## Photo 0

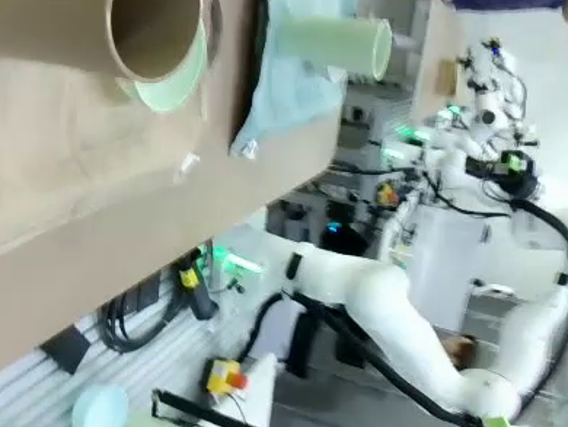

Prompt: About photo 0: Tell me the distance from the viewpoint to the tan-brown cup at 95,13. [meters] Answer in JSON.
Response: {"estimate_m": 0.253}

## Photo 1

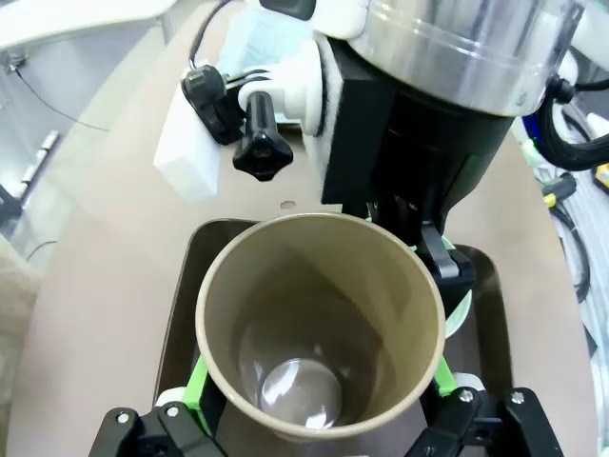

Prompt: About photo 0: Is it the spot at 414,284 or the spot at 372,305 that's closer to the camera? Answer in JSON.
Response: {"estimate": "spot at 372,305"}

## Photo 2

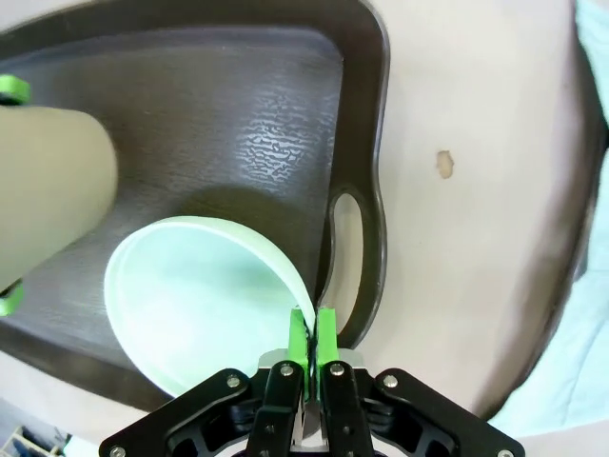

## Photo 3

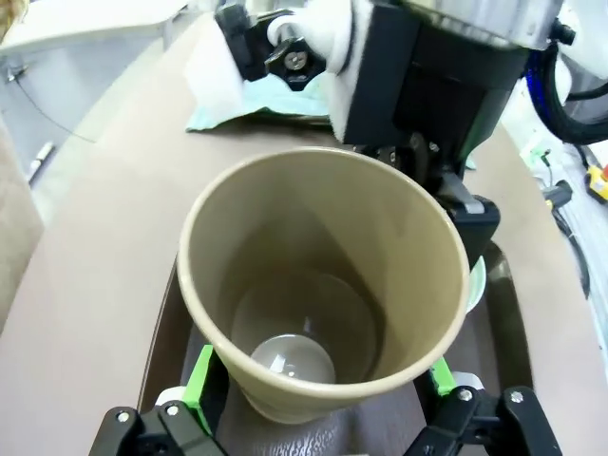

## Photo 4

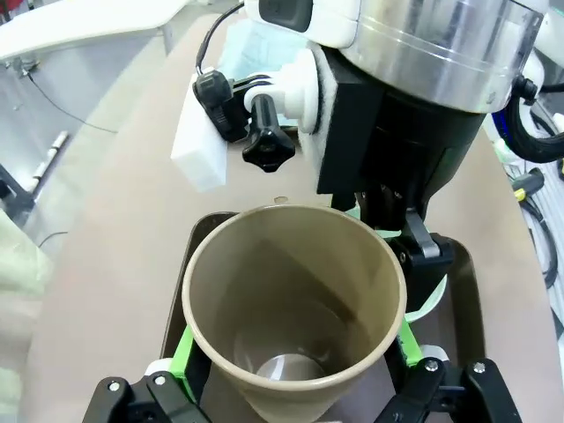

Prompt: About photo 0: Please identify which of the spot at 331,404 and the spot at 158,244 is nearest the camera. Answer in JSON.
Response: {"estimate": "spot at 158,244"}

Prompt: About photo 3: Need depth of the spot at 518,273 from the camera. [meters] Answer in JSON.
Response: {"estimate_m": 0.317}

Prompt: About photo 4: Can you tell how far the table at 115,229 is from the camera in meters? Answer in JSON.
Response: {"estimate_m": 0.318}

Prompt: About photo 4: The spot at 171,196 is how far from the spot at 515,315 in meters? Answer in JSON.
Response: {"estimate_m": 0.424}

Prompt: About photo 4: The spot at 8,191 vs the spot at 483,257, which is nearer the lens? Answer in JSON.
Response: {"estimate": "spot at 483,257"}

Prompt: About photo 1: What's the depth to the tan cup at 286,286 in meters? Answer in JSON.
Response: {"estimate_m": 0.153}

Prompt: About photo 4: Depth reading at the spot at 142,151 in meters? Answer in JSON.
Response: {"estimate_m": 0.388}

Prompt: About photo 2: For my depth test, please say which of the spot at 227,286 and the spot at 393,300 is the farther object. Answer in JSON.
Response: {"estimate": "spot at 393,300"}

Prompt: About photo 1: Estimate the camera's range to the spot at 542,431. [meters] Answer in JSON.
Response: {"estimate_m": 0.065}

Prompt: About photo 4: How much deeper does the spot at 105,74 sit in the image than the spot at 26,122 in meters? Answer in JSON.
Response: {"estimate_m": 0.383}

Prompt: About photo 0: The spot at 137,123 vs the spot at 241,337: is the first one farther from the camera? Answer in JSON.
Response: {"estimate": false}

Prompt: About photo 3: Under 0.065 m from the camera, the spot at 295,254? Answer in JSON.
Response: {"estimate": false}

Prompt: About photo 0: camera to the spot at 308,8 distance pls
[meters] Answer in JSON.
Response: {"estimate_m": 0.849}

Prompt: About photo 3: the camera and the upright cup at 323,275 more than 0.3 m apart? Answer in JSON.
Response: {"estimate": false}

